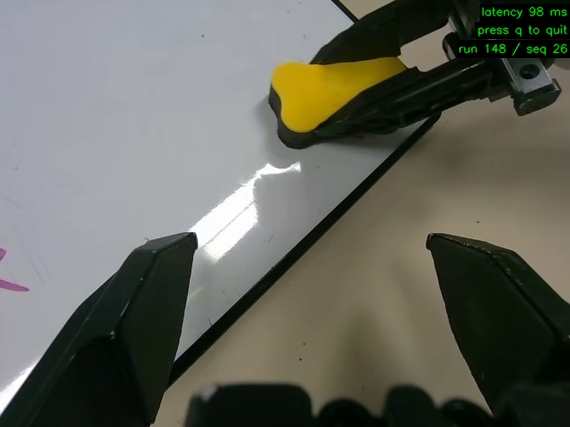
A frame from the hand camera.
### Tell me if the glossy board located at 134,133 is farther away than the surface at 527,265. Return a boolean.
True

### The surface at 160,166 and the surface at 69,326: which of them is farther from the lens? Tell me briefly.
The surface at 160,166 lies farther out.

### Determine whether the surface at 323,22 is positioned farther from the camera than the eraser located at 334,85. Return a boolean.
True

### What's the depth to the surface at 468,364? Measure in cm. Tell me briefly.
Depth: 8 centimeters.

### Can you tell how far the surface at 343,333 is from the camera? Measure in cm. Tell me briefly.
Around 13 centimeters.

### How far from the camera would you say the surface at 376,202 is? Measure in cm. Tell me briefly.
It's about 17 centimeters away.

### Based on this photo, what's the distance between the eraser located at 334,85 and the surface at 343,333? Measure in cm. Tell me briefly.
That's roughly 11 centimeters.

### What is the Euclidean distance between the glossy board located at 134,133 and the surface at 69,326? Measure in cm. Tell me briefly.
Roughly 11 centimeters.

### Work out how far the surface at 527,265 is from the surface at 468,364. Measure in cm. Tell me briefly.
That's roughly 3 centimeters.

